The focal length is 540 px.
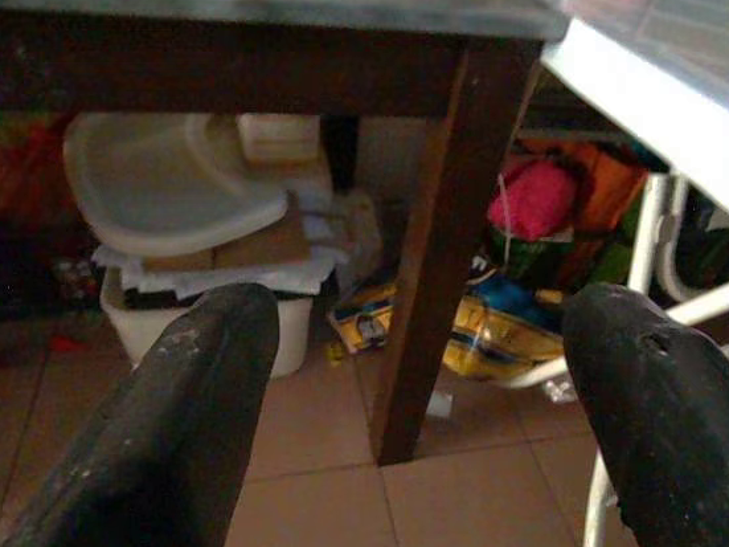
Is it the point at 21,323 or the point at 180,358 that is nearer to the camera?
the point at 180,358

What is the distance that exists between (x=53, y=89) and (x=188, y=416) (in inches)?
14.99

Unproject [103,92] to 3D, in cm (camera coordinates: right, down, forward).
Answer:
(-17.7, -12.3, 37.6)

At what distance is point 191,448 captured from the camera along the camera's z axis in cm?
6.4

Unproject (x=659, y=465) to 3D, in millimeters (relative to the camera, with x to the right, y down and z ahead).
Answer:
(38, 25, 67)

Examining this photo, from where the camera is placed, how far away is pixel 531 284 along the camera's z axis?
1016 mm

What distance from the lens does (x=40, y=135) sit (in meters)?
0.901

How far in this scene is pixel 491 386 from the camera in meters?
0.994

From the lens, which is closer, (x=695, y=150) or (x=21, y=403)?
(x=695, y=150)

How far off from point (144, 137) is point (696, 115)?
891 millimetres

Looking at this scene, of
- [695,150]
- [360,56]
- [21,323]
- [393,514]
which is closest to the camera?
[695,150]

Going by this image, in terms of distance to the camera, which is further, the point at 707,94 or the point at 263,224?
the point at 263,224

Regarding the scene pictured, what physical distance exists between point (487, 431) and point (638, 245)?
45.1 cm

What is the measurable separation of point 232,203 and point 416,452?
50.5cm

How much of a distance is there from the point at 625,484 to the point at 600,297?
0.032 m

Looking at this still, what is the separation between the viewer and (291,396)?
3.122 ft

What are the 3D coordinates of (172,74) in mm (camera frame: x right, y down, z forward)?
(-132, -137, 381)

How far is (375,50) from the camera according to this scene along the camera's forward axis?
0.407 m

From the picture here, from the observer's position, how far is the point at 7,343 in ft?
3.304

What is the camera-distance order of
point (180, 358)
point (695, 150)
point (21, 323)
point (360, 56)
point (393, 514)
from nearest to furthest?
point (180, 358), point (695, 150), point (360, 56), point (393, 514), point (21, 323)

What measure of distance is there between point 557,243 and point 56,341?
3.077 ft

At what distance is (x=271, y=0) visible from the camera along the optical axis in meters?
0.343

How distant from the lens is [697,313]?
1.729 ft
